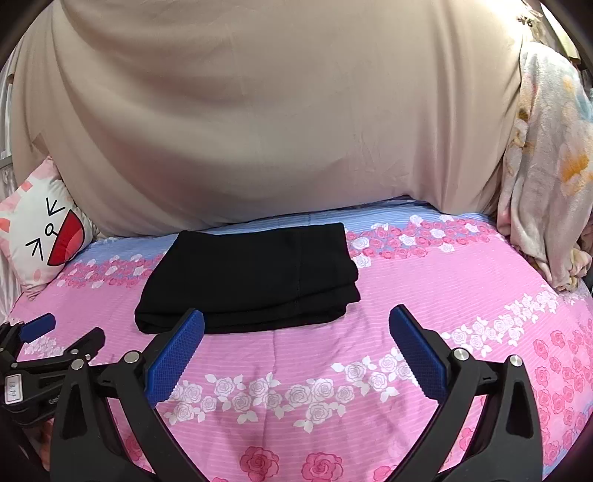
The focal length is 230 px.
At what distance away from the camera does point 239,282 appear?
278mm

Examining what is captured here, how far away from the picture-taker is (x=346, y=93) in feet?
0.971

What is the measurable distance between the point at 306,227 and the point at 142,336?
0.296 m

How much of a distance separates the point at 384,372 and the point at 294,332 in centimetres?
11.7

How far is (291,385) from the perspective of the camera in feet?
0.680

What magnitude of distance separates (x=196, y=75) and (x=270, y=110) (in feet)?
0.441

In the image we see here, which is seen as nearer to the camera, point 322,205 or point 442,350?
point 442,350

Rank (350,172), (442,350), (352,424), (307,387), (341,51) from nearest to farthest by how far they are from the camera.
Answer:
(442,350), (352,424), (307,387), (341,51), (350,172)

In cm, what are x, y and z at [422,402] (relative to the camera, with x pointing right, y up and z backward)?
(13.2, -16.6, -16.6)

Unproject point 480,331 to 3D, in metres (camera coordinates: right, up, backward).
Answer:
(0.254, -0.122, -0.218)

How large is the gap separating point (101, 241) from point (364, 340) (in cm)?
75.2

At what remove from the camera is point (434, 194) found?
43.4cm

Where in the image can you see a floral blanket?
(549,178)

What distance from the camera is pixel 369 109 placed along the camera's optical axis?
1.028 ft

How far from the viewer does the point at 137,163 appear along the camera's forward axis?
0.355 metres

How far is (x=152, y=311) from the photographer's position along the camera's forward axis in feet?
0.848

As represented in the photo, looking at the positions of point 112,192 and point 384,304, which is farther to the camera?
point 112,192

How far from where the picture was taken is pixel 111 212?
45.4 centimetres
